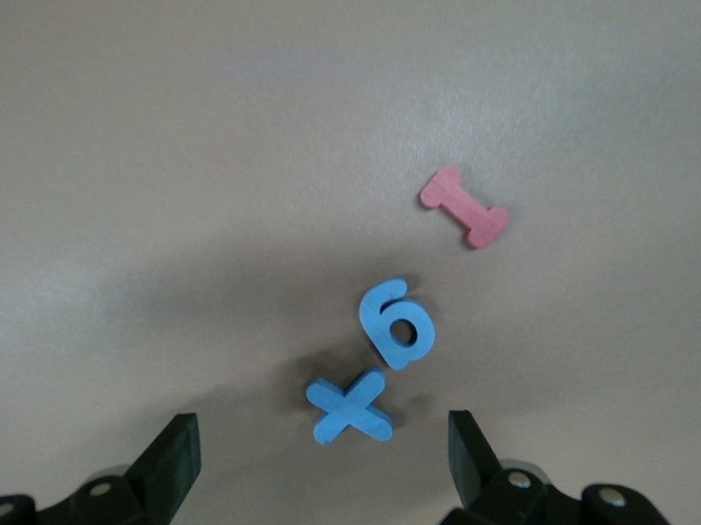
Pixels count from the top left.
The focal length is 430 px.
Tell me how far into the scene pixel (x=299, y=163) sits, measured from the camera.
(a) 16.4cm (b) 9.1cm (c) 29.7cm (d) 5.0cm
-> a
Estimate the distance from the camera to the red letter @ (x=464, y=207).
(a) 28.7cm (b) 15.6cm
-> b
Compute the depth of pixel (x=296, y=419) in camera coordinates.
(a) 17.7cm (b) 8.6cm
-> a
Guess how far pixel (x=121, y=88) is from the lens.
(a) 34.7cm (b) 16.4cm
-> b
